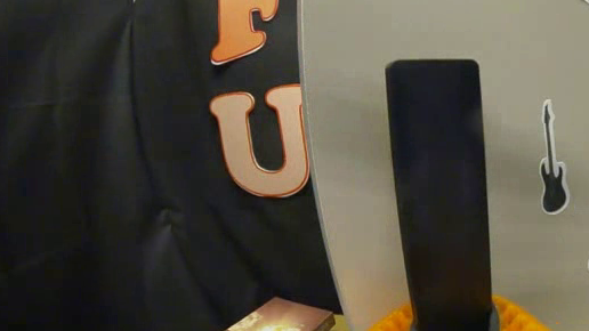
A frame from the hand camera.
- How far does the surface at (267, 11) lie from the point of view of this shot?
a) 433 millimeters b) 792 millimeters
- b
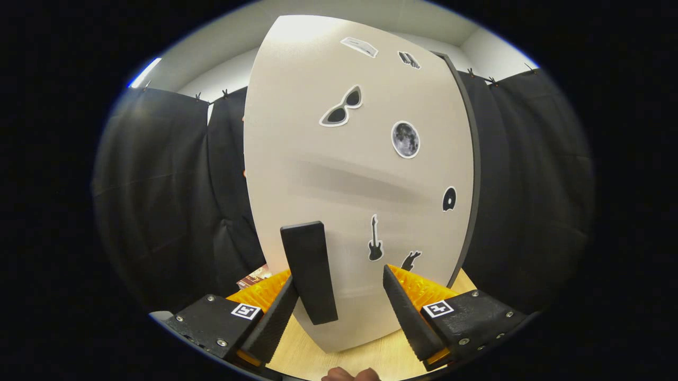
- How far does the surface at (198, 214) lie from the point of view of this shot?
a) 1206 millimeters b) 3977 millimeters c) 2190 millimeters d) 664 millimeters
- d
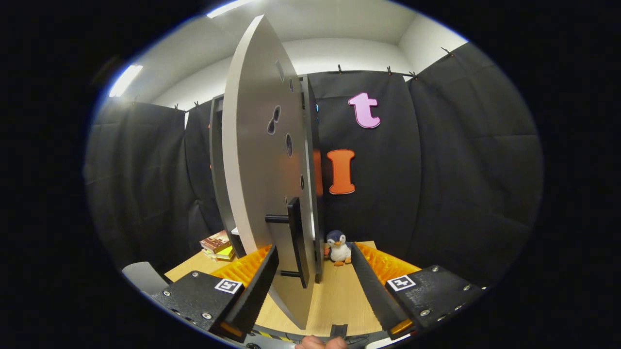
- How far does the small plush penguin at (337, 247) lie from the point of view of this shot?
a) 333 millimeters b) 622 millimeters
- b
